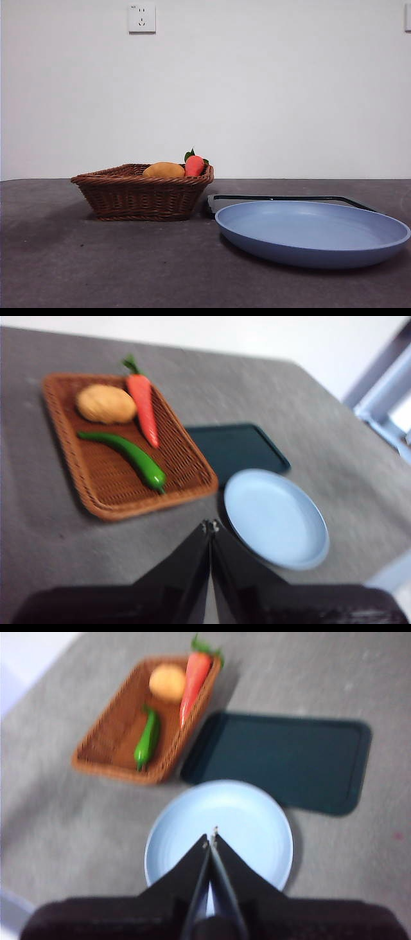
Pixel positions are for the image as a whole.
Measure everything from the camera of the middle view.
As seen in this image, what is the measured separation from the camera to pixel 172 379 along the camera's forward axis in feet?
2.385

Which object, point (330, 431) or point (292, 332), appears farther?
point (292, 332)

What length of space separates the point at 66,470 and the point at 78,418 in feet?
0.358

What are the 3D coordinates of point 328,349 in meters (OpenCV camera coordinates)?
(0.516, -0.526, 1.275)

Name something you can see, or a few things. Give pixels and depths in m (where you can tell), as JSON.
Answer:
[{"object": "long green pepper", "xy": [128, 453], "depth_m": 0.451}, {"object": "yellow-orange round fruit", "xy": [106, 403], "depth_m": 0.470}, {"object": "red-orange carrot", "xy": [145, 407], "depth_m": 0.511}, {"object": "brown basket", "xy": [103, 495]}]

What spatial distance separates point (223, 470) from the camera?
562mm

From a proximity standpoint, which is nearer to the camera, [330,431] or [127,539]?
[127,539]

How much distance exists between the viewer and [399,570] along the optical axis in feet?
1.860

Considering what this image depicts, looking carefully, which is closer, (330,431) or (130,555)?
(130,555)

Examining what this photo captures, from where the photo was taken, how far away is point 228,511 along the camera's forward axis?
0.485m

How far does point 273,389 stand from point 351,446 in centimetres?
29.0

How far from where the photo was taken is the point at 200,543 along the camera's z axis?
10.5 cm

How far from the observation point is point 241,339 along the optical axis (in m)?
0.985

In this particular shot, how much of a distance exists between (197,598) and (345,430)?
940 millimetres

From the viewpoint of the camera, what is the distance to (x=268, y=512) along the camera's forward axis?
1.746ft

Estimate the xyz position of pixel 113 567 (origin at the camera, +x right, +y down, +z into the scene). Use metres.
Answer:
(-0.120, 0.121, 0.363)

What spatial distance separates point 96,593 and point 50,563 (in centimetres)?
33.8

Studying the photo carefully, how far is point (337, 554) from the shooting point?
53.2 cm
